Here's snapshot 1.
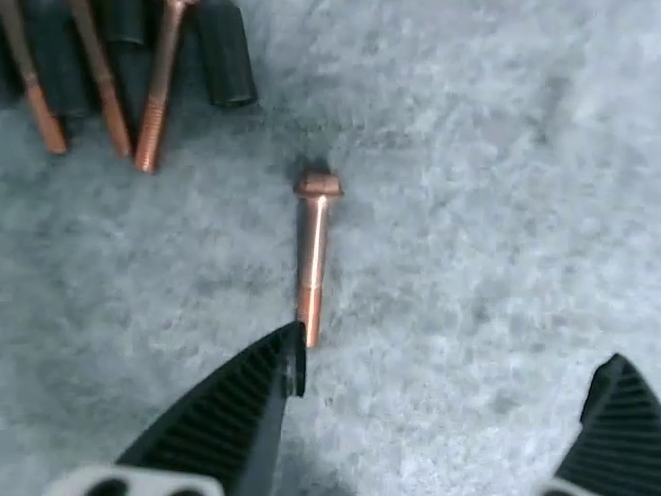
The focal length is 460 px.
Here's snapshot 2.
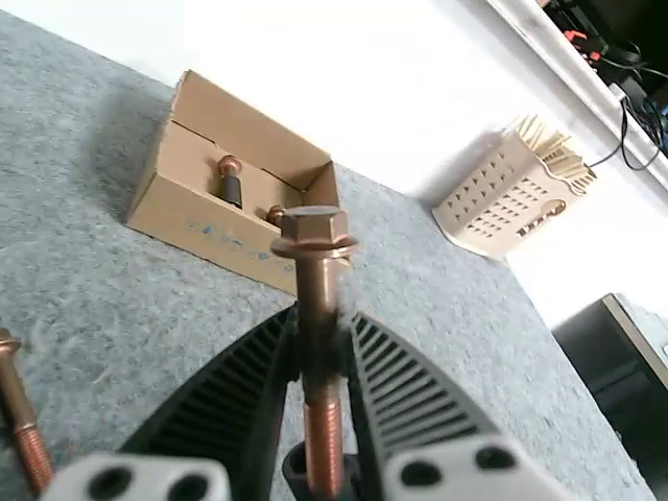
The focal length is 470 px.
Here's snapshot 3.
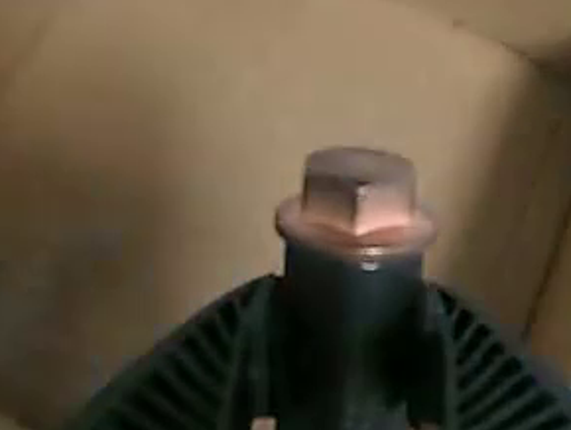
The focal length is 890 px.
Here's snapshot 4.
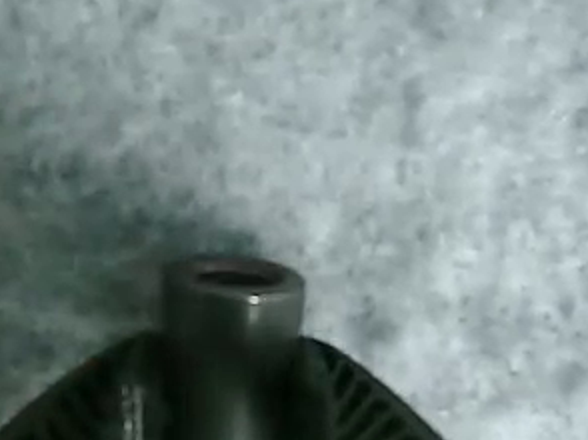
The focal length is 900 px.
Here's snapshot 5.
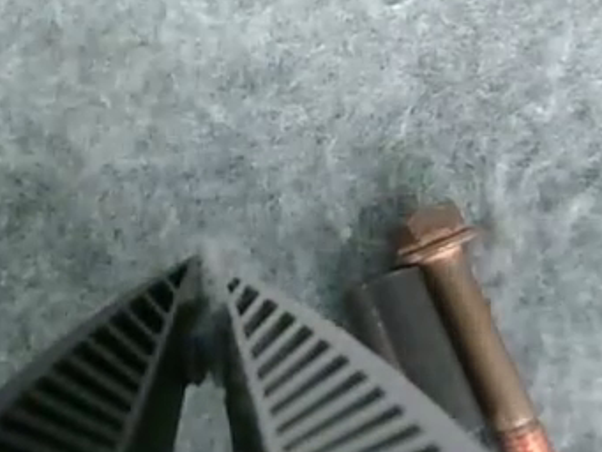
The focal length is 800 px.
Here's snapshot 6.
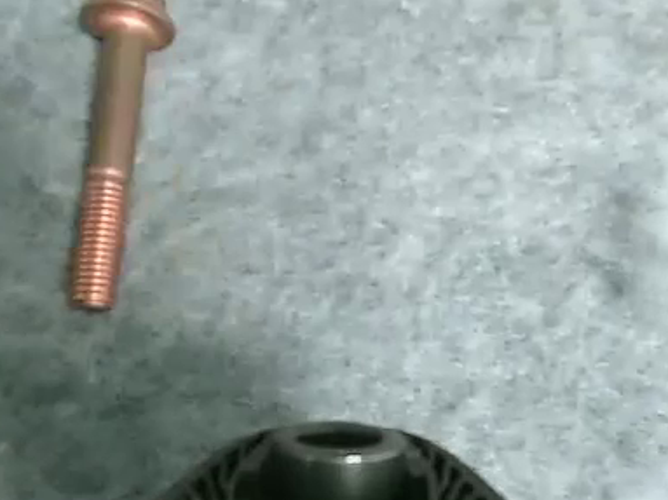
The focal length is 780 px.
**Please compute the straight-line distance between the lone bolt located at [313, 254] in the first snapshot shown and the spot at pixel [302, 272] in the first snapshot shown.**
about 9 millimeters

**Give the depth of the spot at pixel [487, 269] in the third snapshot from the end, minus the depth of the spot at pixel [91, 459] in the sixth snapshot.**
-32 millimeters

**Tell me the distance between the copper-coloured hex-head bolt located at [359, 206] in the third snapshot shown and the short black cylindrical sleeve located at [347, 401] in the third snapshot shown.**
about 26 millimeters

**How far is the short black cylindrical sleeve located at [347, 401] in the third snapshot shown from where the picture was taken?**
about 116 millimeters

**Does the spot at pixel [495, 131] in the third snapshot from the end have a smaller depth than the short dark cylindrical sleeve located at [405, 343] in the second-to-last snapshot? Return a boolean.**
true

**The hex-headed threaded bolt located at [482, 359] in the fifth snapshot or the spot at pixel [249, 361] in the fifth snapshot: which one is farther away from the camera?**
the hex-headed threaded bolt located at [482, 359] in the fifth snapshot

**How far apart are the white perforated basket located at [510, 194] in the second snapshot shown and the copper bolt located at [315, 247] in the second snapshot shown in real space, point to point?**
about 562 millimeters

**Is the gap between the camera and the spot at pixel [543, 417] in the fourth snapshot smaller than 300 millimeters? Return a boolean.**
true

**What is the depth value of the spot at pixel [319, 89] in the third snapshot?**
about 243 millimeters

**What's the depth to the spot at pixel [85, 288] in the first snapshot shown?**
about 201 millimeters

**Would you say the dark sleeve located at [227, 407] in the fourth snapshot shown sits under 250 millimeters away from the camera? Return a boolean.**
true

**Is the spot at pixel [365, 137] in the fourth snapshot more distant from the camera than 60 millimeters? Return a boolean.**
true

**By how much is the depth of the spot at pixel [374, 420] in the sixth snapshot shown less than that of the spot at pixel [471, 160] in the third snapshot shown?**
75 millimeters

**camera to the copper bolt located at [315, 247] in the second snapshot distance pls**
about 102 millimeters

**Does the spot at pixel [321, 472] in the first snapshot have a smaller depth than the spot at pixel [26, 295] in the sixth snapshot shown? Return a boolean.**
false

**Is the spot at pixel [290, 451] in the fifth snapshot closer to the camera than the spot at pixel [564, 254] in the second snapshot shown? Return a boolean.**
true

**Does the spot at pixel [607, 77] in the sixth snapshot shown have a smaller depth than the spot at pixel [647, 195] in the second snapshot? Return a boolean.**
true

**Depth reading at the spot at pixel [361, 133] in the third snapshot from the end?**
about 122 millimeters

